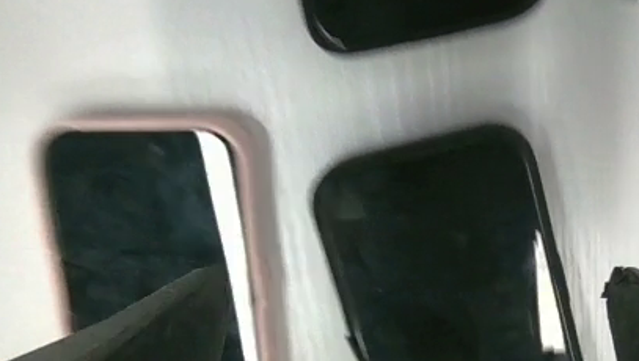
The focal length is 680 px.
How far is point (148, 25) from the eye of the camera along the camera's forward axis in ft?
0.772

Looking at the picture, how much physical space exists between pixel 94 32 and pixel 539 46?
0.479 ft

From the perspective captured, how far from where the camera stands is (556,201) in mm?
218

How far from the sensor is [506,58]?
0.694 ft

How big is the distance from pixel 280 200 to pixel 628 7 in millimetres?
130

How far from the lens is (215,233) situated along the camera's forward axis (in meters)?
0.238

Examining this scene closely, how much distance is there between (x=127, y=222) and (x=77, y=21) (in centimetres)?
6.8

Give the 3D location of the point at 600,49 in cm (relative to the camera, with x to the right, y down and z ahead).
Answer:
(8.8, -4.1, 20.4)

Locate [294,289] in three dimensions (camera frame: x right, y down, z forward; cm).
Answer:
(-0.8, 3.9, 24.7)

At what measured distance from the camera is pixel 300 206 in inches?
9.38

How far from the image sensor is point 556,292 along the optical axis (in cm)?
21.7

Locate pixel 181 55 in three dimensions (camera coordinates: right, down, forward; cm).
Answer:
(-4.4, -4.1, 23.5)

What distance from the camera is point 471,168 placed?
0.214m

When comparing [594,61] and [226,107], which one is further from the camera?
[226,107]

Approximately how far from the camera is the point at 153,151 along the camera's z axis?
235 mm

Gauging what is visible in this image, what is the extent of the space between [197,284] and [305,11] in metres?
0.111

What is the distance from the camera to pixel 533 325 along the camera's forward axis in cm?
22.1

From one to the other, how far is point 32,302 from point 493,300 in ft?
0.564

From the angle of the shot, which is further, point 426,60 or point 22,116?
point 22,116

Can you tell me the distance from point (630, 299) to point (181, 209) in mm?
154

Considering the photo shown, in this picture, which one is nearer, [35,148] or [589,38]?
[589,38]

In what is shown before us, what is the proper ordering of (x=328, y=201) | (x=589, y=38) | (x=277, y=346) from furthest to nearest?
1. (x=277, y=346)
2. (x=328, y=201)
3. (x=589, y=38)

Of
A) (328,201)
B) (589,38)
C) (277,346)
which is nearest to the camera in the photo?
(589,38)
